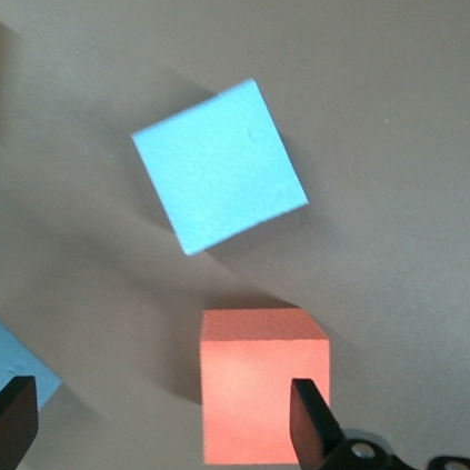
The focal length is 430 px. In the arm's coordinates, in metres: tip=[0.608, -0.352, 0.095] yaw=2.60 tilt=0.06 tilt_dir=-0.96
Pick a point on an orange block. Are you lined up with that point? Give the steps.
Orange block: pixel (262, 397)
Spot straight below the gripper: (182, 331)
Offset right in the picture ≈ 0.042 m
Offset up in the picture ≈ -0.016 m
Picture right, in the arm's axes = (cos(yaw), sin(yaw)) = (cos(2.60), sin(2.60)) = (-0.857, 0.516)
Picture up, in the arm's axes = (-sin(yaw), cos(yaw)) = (-0.516, -0.857)
Move = offset right * picture right + offset up * picture up = 0.042 * (-0.857, 0.516) + (-0.016) * (-0.516, -0.857) = (-0.028, 0.035) m
Goal = tip + move = (0.608, -0.352) + (-0.028, 0.035) = (0.580, -0.317) m
Distance to move = sqrt((-0.028)^2 + 0.035^2) = 0.045 m
Lined up (within 0.02 m)? 0.045 >= 0.02, so no
